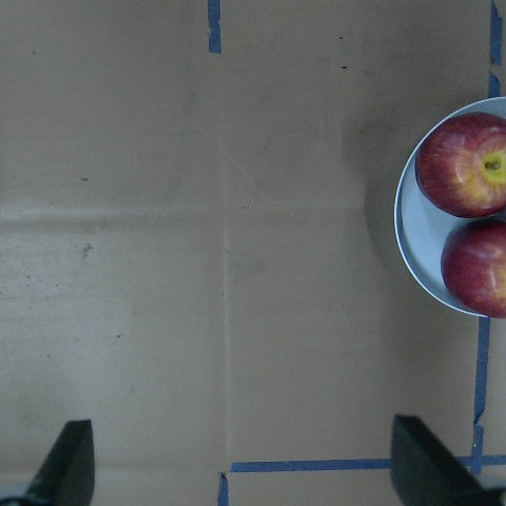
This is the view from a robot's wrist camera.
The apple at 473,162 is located 0.288 m from the end effector's fingertips.
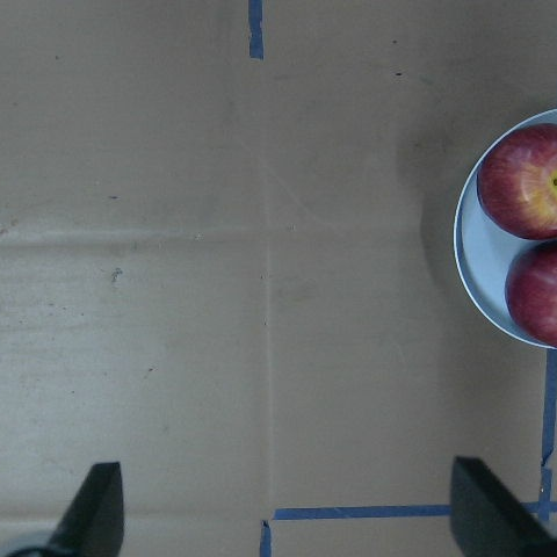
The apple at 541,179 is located 0.288 m from the end effector's fingertips.
